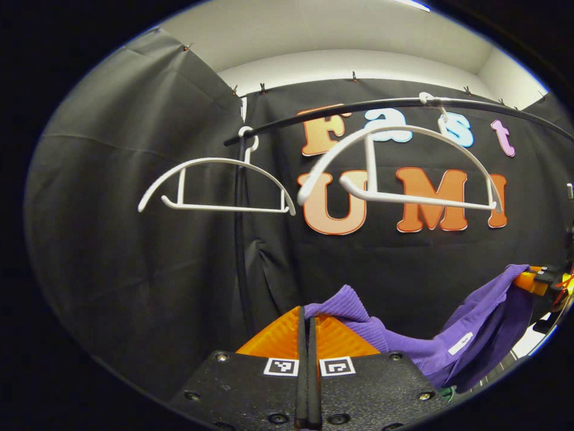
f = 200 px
[INFO] the spot at [147, 186] depth: 0.411 metres
[INFO] depth margin the spot at [215, 320] over the spot at [247, 316]: 0.244 metres
[INFO] the spot at [409, 111] depth value: 0.651 metres
